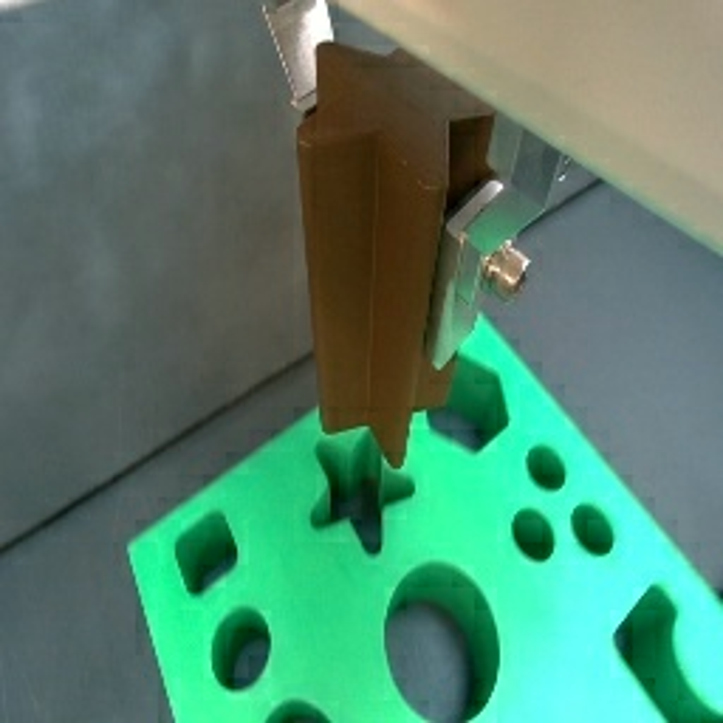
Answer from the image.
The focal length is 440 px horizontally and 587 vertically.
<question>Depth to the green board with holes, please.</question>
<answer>21.0 cm</answer>
